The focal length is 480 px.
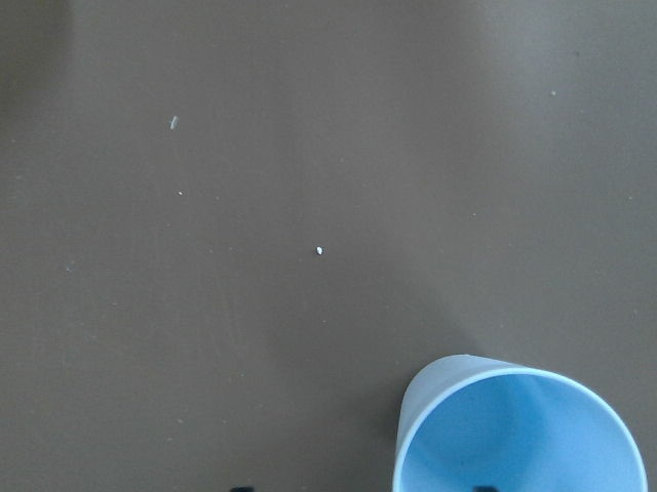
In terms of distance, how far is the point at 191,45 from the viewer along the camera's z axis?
23.6 cm

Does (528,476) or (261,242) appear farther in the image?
(261,242)

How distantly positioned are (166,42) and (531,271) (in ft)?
0.685

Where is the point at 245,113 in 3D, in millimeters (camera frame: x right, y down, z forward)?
(-41, -66, 233)

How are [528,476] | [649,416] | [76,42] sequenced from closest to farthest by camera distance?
[528,476] < [649,416] < [76,42]

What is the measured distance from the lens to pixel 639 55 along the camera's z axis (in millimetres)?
226

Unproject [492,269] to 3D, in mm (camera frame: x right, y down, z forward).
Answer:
(76, 10, 224)

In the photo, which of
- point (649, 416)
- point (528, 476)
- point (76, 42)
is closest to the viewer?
point (528, 476)

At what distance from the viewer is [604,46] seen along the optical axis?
0.743 ft

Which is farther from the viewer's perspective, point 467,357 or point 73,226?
point 73,226

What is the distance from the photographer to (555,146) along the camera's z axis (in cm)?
22.5

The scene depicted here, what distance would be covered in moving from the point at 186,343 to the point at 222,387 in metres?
0.027

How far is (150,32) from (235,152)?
0.075 meters

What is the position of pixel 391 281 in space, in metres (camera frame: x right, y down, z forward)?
(0.030, 0.015, 0.226)

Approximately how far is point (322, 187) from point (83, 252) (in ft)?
0.399

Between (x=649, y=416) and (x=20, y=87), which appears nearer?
(x=649, y=416)

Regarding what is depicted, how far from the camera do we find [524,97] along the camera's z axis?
0.227 metres

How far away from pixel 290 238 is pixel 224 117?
6.8 cm

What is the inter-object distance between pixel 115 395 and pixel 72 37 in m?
0.180

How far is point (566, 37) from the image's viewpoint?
22.8cm

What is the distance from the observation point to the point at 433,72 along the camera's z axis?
230 mm

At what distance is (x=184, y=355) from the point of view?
0.229 m

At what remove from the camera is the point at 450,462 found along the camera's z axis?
0.219 meters
